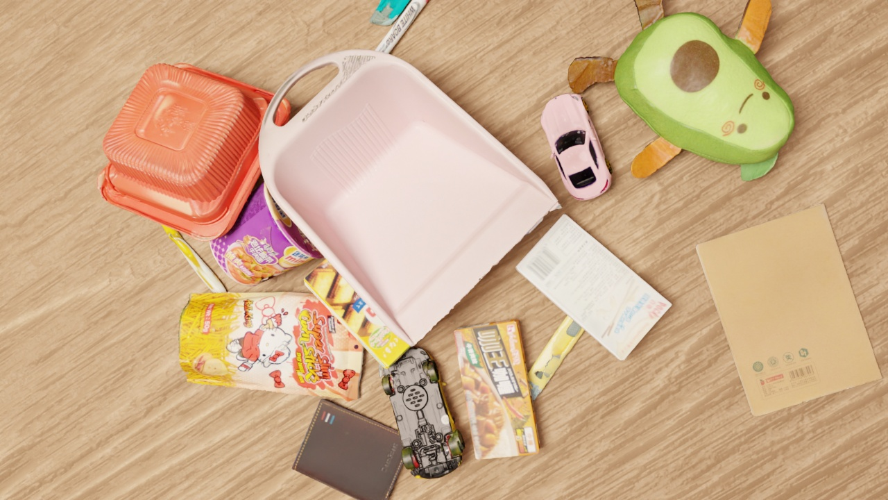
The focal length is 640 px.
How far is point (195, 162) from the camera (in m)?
0.635
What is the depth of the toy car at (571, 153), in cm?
71.4
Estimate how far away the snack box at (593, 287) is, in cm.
71.9
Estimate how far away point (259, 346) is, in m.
0.715
